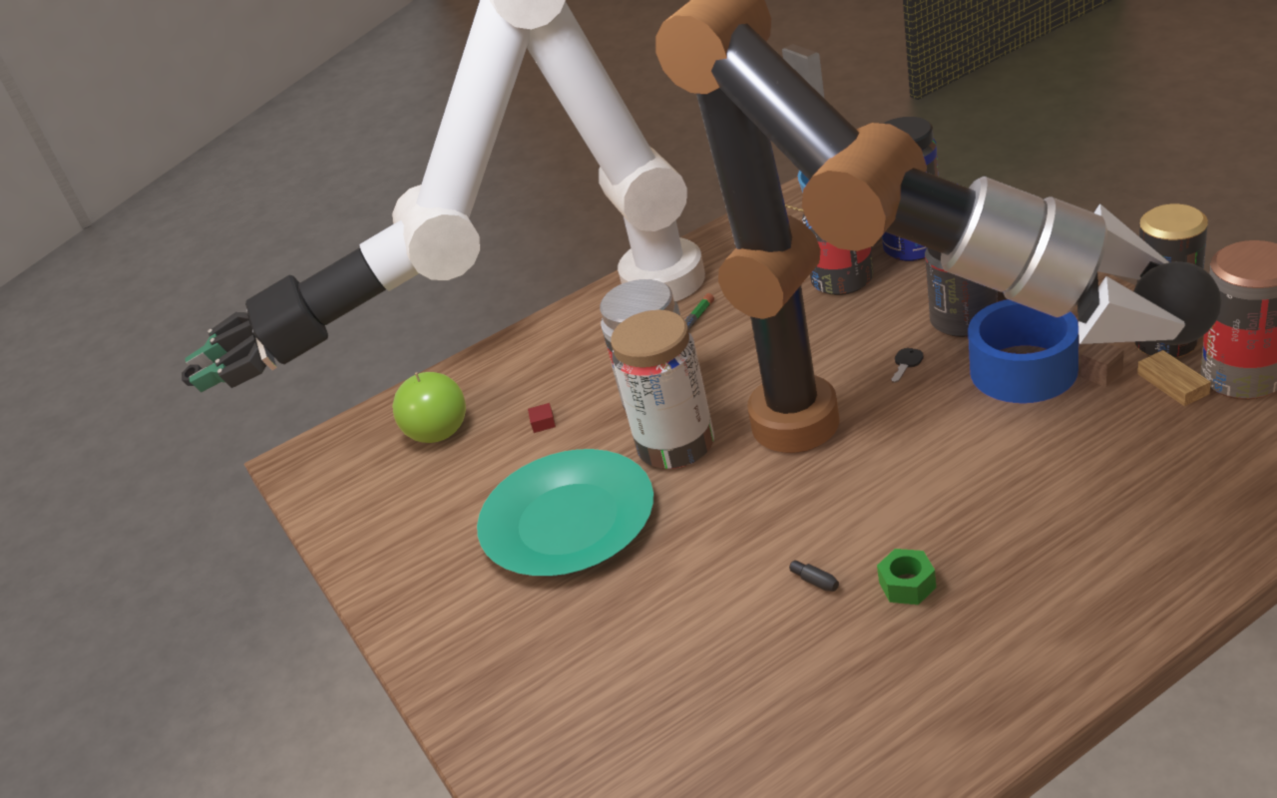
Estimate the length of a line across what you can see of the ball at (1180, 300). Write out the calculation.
Real span: about 5.5 cm
Endpoints: (1165, 263), (1197, 339)
Span in pixels = sqrt((1197 - 1165)^2 + (339 - 263)^2) = 82 px
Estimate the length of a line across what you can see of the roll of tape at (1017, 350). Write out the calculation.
Real span: about 9.2 cm
Endpoints: (968, 350), (1077, 352)
Span in pixels = sqrt((1077 - 968)^2 + (352 - 350)^2) = 109 px
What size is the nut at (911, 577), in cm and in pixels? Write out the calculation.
Real span: about 4.3 cm
Endpoints: (878, 577), (935, 577)
Span in pixels = 935 - 878 = 57 px
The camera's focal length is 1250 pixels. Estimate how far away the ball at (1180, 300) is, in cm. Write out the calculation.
Depth = focal length * real span / span in pixels = 1250 * 5.5 / 82 = 83.8 cm
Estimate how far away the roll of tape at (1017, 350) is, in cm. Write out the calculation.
Depth = focal length * real span / span in pixels = 1250 * 9.2 / 109 = 105.5 cm
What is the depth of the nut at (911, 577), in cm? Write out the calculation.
Depth = focal length * real span / span in pixels = 1250 * 4.3 / 57 = 94.3 cm
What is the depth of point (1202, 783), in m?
1.769
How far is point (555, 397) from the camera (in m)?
1.261
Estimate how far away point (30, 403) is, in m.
3.246
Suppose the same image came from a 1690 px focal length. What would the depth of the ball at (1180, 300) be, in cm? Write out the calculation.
Depth = focal length * real span / span in pixels = 1690 * 5.5 / 82 = 113.4 cm
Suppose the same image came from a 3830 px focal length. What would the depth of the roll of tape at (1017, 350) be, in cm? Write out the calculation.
Depth = focal length * real span / span in pixels = 3830 * 9.2 / 109 = 323.3 cm
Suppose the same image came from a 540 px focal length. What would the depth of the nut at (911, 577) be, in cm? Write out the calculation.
Depth = focal length * real span / span in pixels = 540 * 4.3 / 57 = 40.7 cm
